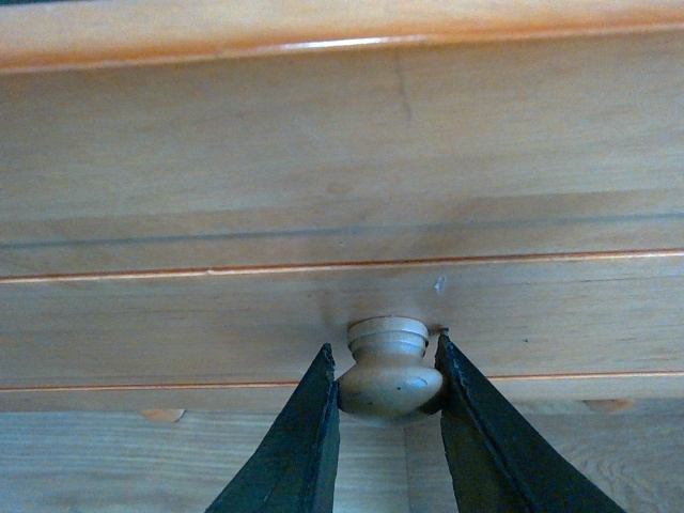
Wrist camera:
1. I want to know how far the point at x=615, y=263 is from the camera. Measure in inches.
2.8 inches
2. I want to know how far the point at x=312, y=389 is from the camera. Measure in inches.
3.1 inches
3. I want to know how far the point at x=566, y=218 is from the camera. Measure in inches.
2.4 inches
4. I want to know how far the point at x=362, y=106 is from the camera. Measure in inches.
2.0 inches
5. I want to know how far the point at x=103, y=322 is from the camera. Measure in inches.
3.5 inches
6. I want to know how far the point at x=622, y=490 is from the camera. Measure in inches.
14.2 inches
